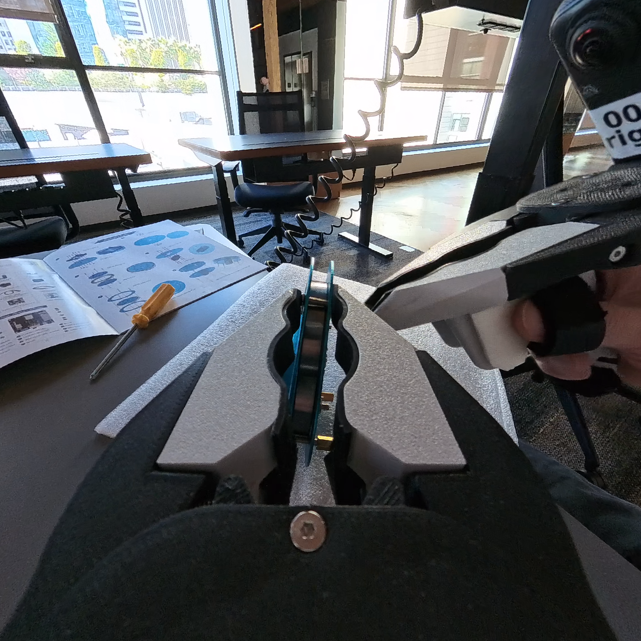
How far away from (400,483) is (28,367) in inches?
13.90

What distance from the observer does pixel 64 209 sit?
144.3cm

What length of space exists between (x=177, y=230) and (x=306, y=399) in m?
0.521

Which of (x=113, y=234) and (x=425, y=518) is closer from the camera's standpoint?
(x=425, y=518)

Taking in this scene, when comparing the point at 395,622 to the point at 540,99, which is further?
the point at 540,99

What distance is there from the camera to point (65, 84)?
2368 millimetres

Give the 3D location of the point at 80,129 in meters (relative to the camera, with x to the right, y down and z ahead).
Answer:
(-2.035, -1.618, 2.551)

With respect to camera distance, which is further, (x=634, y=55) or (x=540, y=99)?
(x=540, y=99)

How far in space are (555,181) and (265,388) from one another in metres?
0.802

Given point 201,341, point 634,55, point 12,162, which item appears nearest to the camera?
point 634,55

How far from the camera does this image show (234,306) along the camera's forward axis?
34.7 cm

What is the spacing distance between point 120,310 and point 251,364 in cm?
33.1

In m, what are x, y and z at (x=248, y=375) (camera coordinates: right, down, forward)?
(-0.021, 0.016, 0.086)

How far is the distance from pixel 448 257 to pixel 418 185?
14.876ft

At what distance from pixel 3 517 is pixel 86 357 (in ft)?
0.471

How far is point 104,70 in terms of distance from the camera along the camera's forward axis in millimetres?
2455

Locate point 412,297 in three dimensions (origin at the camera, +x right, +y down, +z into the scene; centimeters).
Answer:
(4.1, -1.0, 13.7)

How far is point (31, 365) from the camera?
0.275 meters

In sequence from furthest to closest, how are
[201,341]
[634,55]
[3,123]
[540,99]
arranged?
1. [3,123]
2. [540,99]
3. [201,341]
4. [634,55]

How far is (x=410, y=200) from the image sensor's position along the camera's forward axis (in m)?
3.482

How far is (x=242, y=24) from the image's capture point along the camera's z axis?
8.015 feet

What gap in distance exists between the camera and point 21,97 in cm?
227.4

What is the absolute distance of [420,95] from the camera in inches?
166.95
